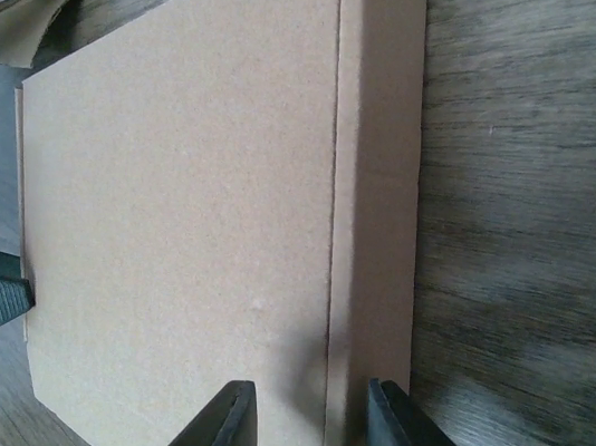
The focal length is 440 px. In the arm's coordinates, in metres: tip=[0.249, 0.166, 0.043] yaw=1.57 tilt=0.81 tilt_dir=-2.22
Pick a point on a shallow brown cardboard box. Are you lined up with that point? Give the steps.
Shallow brown cardboard box: at (220, 154)
Where the gripper would land if it went straight down: (323, 400)
Error right in the picture ~ -0.035 m
Error up in the picture ~ 0.061 m
Picture right, in the arm's axes = (cos(yaw), sin(yaw)) = (cos(1.57), sin(1.57)) = (0.001, 1.000)
Picture up, in the arm's axes = (-sin(yaw), cos(yaw)) = (-1.000, 0.001)
Move = error right * picture right + error up * picture up = -0.035 * (0.001, 1.000) + 0.061 * (-1.000, 0.001) = (-0.061, -0.035) m
Target = tip + move = (0.249, 0.166) + (-0.061, -0.035) = (0.188, 0.131) m
Distance to move = sqrt((-0.061)**2 + (-0.035)**2) = 0.070 m
Lined up (within 0.02 m)? 0.070 >= 0.02, so no
